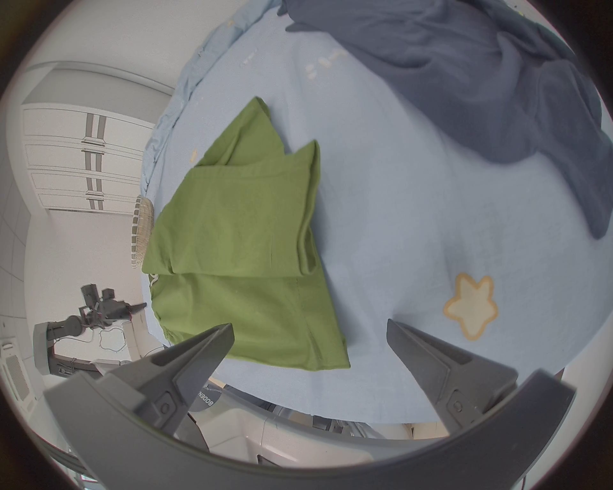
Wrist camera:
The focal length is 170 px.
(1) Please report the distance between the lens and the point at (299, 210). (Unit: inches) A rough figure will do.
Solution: 4 inches from the camera.
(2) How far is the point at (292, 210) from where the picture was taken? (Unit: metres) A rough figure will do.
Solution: The camera is 0.11 metres from the point at (292, 210).
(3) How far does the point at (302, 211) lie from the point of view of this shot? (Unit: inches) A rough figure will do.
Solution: The camera is 4 inches from the point at (302, 211).
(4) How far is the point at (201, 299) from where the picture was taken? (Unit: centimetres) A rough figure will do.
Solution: It's roughly 18 centimetres from the lens.
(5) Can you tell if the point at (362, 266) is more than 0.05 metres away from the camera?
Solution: Yes
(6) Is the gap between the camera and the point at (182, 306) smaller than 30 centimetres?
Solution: Yes
